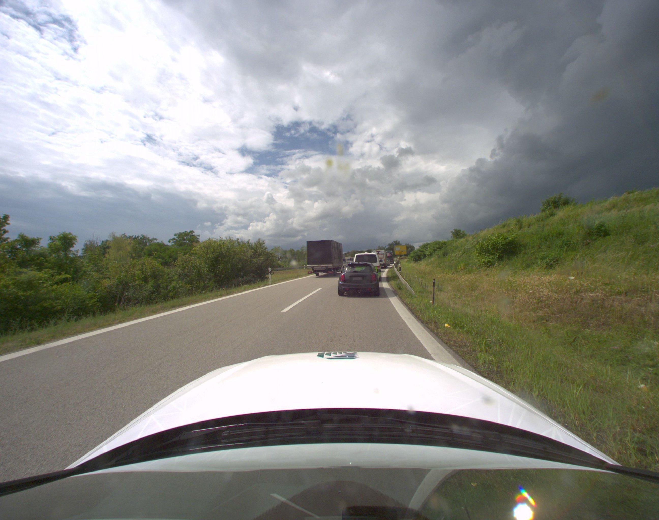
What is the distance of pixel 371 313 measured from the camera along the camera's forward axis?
7026 millimetres

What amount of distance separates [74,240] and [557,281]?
818 inches

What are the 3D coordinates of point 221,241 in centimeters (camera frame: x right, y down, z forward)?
(-943, -145, 2059)

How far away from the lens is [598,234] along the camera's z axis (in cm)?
1240

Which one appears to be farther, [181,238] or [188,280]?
[181,238]

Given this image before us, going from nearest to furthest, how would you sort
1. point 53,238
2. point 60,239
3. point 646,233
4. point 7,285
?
point 7,285
point 646,233
point 60,239
point 53,238

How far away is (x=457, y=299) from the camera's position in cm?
903

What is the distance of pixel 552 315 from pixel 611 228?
10.7 meters

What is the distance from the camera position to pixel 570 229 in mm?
14797

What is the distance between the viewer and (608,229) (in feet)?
40.5

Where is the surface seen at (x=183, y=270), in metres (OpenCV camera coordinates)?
(-12.14, 0.94, 19.86)

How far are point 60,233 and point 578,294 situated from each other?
2106 cm

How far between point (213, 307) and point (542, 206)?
166ft

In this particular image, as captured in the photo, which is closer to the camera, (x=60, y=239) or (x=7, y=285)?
(x=7, y=285)

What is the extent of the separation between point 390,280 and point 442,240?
44.7 meters

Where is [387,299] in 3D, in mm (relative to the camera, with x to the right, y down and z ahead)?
(1988, 1515, 9126)

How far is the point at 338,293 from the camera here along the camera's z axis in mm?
10295

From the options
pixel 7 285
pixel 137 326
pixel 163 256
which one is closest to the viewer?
pixel 137 326

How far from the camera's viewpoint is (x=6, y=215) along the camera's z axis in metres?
12.7

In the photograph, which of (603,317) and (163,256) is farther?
(163,256)

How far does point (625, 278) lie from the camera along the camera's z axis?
577cm

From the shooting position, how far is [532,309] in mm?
6688

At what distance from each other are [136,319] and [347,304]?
19.9 feet
